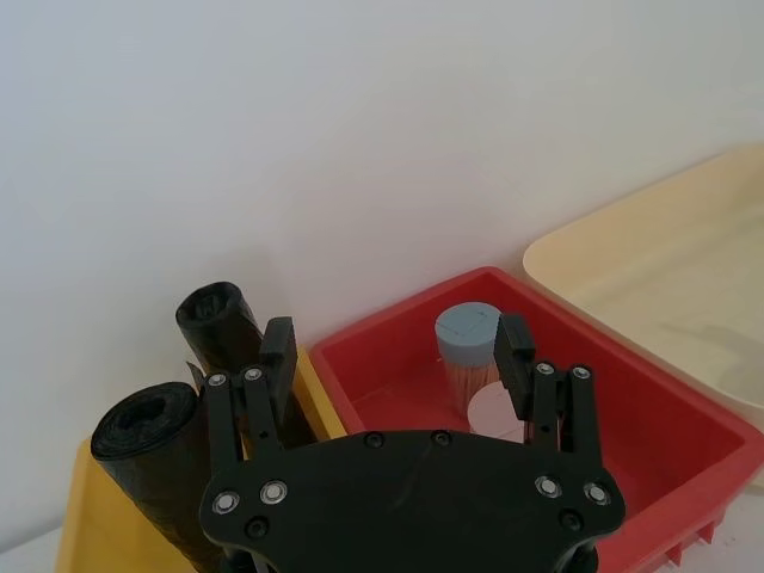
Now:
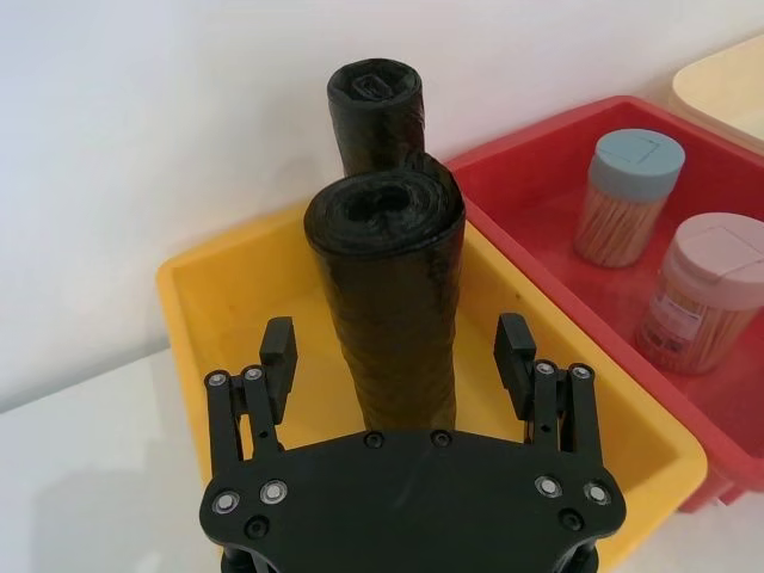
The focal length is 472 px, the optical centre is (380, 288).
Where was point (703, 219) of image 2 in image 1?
[498, 385]
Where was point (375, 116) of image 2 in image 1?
[201, 331]
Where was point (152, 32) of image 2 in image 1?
[69, 276]
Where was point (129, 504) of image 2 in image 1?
out of view
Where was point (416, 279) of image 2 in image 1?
[163, 472]
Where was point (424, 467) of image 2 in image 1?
on the gripper
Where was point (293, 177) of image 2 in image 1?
hidden
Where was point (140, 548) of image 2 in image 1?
out of view
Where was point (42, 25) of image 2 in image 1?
out of view
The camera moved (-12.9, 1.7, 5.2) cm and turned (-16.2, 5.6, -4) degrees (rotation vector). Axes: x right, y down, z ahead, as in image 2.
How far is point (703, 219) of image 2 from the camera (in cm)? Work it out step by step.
In image 1: (498, 385)
Lens distortion: small
Without the rotation = (498, 385) rotated by (16.2, -5.6, 4) degrees = (446, 256)
Shift in x = 446 − 703 = -257 px
Pixels from centre = 446 − 380 = 66 px
Depth = (focal length × move right − pixels from centre × move ahead) / shift = (472 × (-12.9) − 66 × 5.2) / (-257) = (-6088.8 − 343.2) / (-257) = -6432 / (-257) = 25.0 cm
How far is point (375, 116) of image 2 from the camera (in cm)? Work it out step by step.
In image 1: (201, 331)
Lens distortion: small
Without the rotation = (201, 331) rotated by (16.2, -5.6, 4) degrees = (144, 180)
Shift in x = 144 − 375 = -231 px
Pixels from centre = 144 − 380 = -236 px
Depth = (focal length × move right − pixels from centre × move ahead) / shift = (472 × (-12.9) − (-236) × 5.2) / (-231) = (-6088.8 − (-1227.2)) / (-231) = -4861.6 / (-231) = 21.0 cm
